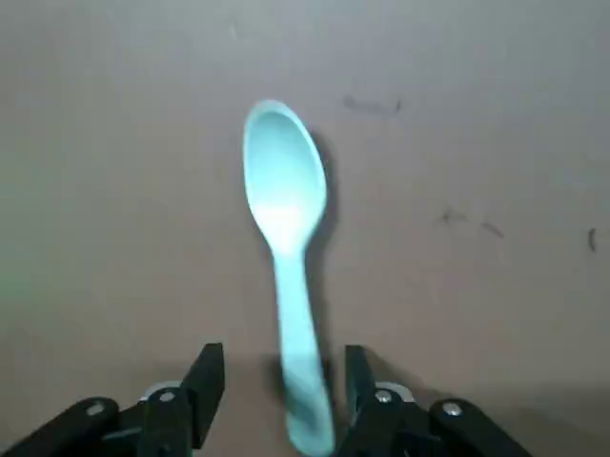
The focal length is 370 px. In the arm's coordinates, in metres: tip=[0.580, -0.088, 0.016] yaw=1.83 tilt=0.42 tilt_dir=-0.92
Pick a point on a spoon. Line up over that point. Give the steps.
Spoon: pixel (285, 195)
Spot straight below the gripper: (286, 359)
Offset right in the picture ≈ 0.001 m
Offset up in the picture ≈ 0.069 m
Picture right, in the arm's axes = (cos(yaw), sin(yaw)) = (cos(1.83), sin(1.83)) = (-0.256, 0.967)
Picture up, in the arm's axes = (-sin(yaw), cos(yaw)) = (-0.967, -0.256)
Move = offset right × picture right + offset up × picture up = 0.001 × (-0.256, 0.967) + 0.069 × (-0.967, -0.256) = (-0.067, -0.017) m
Target = tip + move = (0.580, -0.088) + (-0.067, -0.017) = (0.513, -0.105) m
Length of the move = √((-0.067)² + (-0.017)²) = 0.069 m
Lined up to begin with (within 0.02 m)? 0.069 ≥ 0.02, so no
